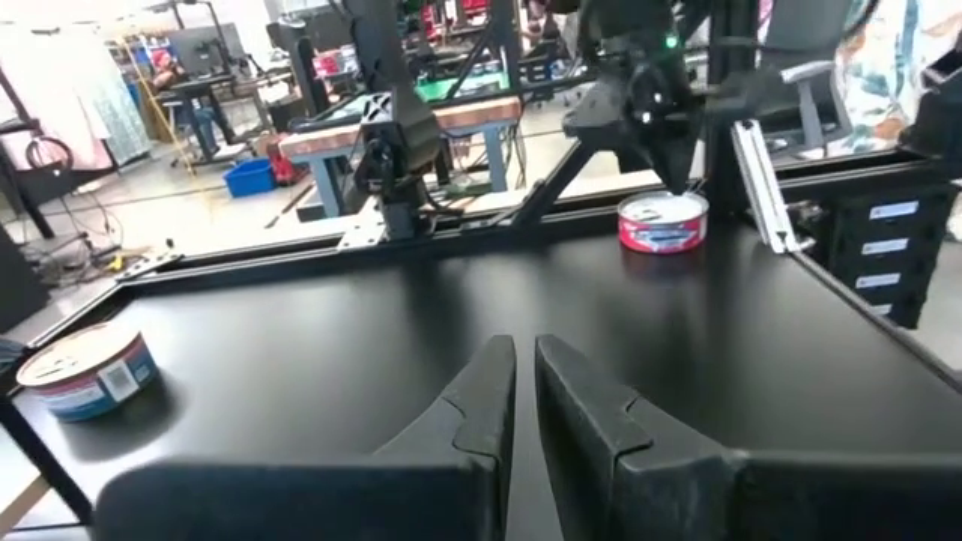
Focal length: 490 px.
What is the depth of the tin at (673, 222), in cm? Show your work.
Actual size: about 8.1 cm
Opposite edges: (620, 222), (707, 222)
Apparent size = 707 - 620 = 87 px
Distance = focal length * actual size / apparent size = 490 * 8.1 / 87 = 45.6 cm
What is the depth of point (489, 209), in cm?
59.9
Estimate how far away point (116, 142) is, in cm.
397.4
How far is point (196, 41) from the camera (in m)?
3.920
